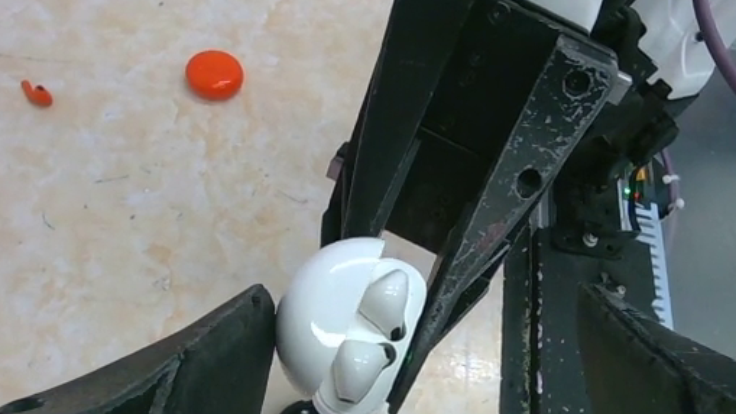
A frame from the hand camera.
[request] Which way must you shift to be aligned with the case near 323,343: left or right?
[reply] left
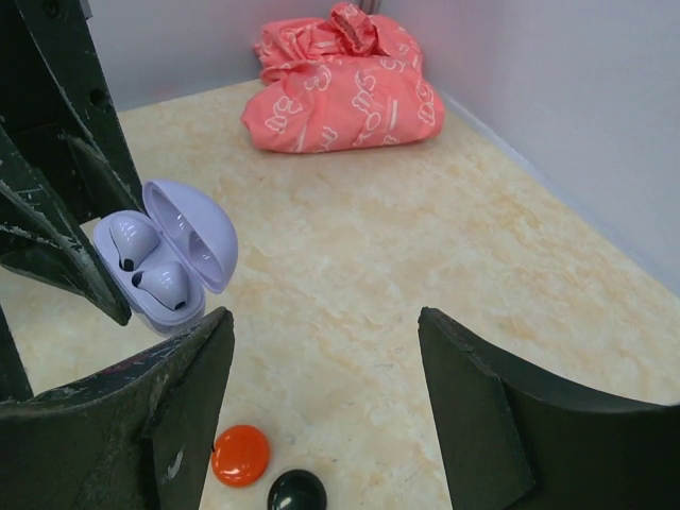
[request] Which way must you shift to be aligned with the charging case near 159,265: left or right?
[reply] left
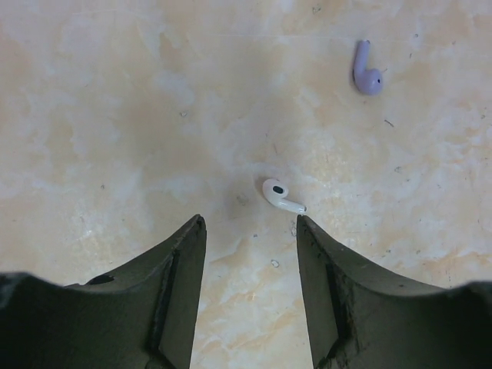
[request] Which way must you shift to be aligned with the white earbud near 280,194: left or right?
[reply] right
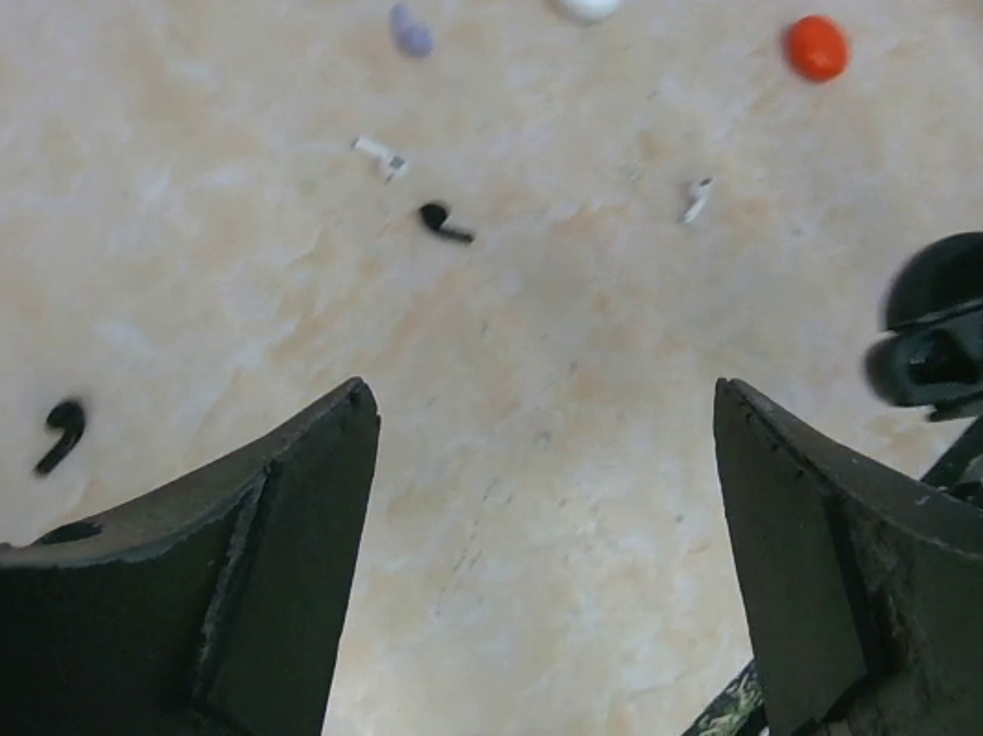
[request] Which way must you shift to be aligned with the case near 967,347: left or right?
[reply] right
